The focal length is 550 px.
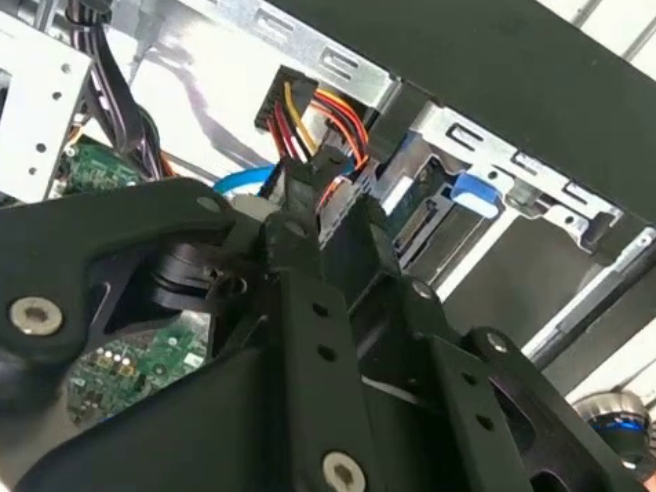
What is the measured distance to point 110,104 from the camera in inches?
8.21

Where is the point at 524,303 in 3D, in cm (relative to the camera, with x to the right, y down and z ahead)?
(8.9, 2.6, 25.7)

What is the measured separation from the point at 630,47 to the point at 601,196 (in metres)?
0.20

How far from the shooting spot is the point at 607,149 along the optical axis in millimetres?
175

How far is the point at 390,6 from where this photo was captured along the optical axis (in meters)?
0.15

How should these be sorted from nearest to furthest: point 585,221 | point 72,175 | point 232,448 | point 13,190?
point 232,448
point 13,190
point 585,221
point 72,175

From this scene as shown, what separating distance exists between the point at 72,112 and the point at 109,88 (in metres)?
0.04

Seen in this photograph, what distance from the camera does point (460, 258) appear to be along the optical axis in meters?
0.22

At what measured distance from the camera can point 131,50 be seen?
0.849 feet

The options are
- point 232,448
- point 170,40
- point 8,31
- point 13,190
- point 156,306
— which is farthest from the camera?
point 170,40

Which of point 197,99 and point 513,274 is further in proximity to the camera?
point 197,99

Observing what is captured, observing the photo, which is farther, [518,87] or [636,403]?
[636,403]

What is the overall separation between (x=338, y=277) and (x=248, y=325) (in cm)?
4.5

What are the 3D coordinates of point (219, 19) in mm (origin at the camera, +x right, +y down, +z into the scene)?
(-31, -66, 156)

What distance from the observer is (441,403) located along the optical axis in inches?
3.48

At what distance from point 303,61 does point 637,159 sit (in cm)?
10.9

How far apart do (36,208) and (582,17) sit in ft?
1.11

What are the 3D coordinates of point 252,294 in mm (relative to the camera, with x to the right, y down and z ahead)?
(-15, 9, 107)

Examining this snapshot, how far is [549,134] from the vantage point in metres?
0.17

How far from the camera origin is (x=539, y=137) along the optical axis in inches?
6.79

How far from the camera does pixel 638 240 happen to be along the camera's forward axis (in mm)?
201

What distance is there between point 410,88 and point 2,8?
132mm
